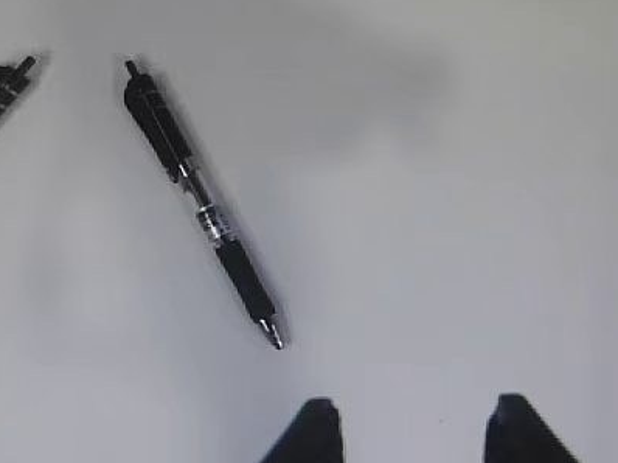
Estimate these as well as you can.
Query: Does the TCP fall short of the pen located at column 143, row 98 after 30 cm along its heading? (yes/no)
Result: No.
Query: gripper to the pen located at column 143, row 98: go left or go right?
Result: Left.
